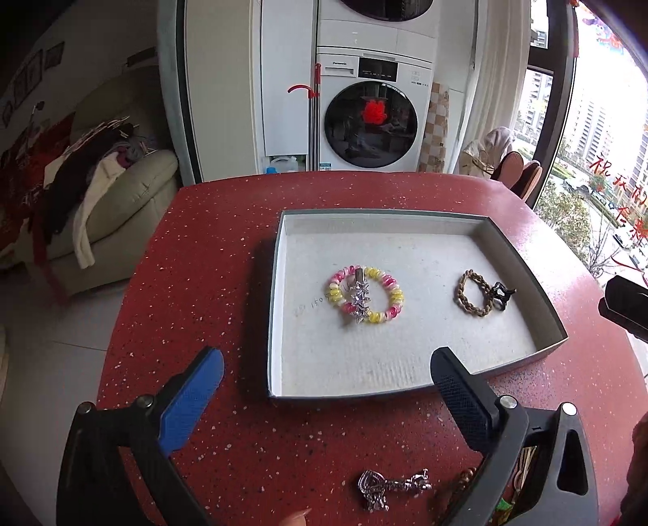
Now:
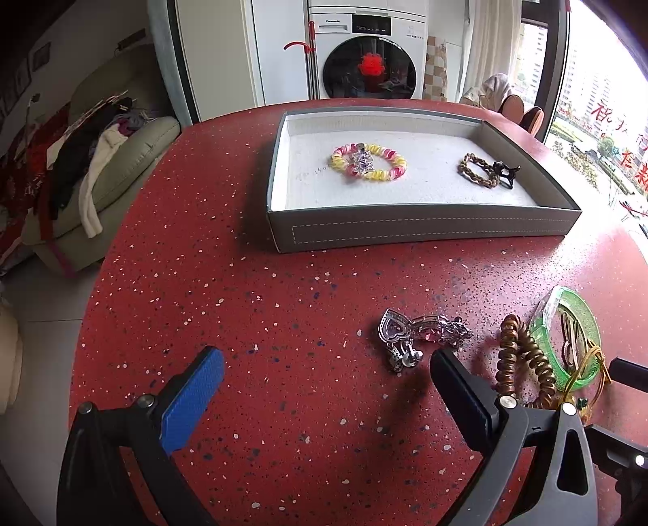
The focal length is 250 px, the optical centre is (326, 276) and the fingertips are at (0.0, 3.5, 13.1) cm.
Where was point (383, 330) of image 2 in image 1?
[362, 483]
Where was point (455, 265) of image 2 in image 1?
[431, 420]
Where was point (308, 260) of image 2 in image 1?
[304, 418]
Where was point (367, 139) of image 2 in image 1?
[367, 251]
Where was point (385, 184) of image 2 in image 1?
[380, 327]
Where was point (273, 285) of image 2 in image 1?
[274, 439]
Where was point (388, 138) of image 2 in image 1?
[388, 247]
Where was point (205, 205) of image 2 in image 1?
[202, 327]
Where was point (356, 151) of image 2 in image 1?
[354, 278]
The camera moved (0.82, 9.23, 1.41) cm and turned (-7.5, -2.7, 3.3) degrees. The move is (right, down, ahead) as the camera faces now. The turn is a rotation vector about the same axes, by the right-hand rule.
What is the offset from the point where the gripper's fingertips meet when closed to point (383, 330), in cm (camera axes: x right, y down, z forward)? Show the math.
Same point in image 1: (362, 483)
Lens distortion: too large to triangulate
Estimated depth: about 12.3 cm
Right of the camera = (x - centre x) * depth / focal length = (383 - 326) * 12.3 / 250 = 2.8 cm
Down from the camera = (y - centre y) * depth / focal length = (330 - 276) * 12.3 / 250 = 2.7 cm
From the fingertips = (right, down, depth) - fingertips = (2.8, 2.7, 12.3) - (0.0, 3.5, 13.1) = (2.8, -0.8, -0.8) cm
Would closing now pinch that exact spot? maybe
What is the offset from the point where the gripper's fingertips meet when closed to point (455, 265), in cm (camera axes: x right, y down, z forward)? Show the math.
Same point in image 1: (431, 420)
Lens distortion: too large to triangulate
Estimated depth: about 15.2 cm
Right of the camera: about 8.6 cm
Down from the camera: about -0.7 cm
From the fingertips = (right, down, depth) - fingertips = (8.6, -0.7, 15.2) - (0.0, 3.5, 13.1) = (8.6, -4.2, 2.1) cm
Would closing now pinch that exact spot? no
